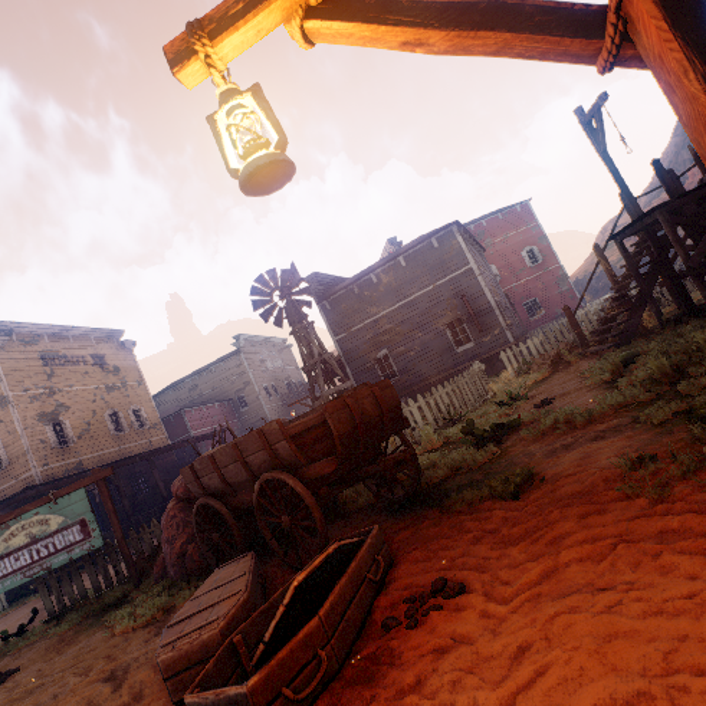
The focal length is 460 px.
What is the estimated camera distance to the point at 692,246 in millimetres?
12311

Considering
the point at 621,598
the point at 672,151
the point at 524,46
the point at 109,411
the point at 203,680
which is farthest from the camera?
the point at 672,151

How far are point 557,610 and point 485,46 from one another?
2.62m

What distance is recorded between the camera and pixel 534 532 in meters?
3.49

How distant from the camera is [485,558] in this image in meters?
3.39

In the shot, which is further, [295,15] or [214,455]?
[214,455]

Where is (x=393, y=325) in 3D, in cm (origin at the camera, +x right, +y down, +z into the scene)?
(196, -135, 2304)

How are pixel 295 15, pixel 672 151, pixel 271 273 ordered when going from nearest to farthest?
pixel 295 15
pixel 271 273
pixel 672 151

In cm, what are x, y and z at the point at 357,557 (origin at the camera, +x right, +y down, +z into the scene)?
(3, 157, 353)

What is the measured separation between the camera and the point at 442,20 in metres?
1.73

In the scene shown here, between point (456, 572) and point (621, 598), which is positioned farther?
point (456, 572)

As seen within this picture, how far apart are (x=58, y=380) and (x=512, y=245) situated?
113 ft

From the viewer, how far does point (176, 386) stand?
47.3m

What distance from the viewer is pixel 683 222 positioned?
8.81 m

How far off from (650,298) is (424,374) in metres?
12.9

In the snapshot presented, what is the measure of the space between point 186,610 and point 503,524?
2866 mm

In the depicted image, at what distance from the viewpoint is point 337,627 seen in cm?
288

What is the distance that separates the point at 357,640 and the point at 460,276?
65.6ft

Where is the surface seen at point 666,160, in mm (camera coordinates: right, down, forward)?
(41882, -25801, 63042)

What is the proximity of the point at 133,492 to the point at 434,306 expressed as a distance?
20.1 metres

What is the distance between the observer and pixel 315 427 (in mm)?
5450

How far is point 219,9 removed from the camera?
5.95 ft

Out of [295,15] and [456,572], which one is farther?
[456,572]
